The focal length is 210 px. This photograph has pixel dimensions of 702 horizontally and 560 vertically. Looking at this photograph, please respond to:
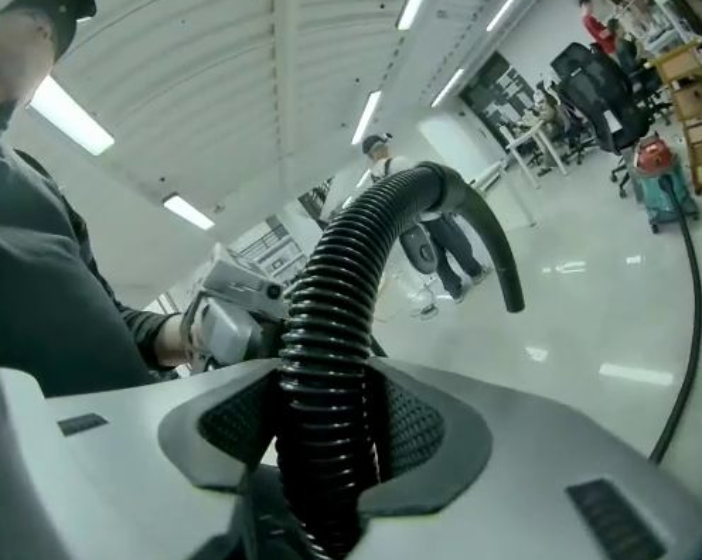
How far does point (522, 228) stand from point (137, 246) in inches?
203.76

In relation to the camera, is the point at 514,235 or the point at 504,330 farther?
the point at 514,235

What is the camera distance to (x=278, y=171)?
3.416 metres

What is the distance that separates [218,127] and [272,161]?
1.330m

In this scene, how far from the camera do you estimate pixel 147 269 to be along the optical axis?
2.980 m

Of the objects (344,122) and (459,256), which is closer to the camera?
(459,256)

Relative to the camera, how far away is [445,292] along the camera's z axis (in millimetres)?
2302

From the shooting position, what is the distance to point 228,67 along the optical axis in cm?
117.3

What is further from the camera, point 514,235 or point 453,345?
point 514,235

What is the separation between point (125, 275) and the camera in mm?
2557

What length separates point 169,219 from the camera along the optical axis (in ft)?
7.922

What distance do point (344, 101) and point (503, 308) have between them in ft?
11.500

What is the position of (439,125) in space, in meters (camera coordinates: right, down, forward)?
(2.334, -3.799, 4.445)

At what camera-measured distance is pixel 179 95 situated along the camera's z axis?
108.9cm

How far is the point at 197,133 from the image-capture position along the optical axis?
5.260 ft

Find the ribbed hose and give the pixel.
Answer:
(336,318)

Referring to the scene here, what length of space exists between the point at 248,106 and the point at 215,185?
51.39 inches

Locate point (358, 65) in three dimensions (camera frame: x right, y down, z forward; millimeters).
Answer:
(196, -2912, 2120)
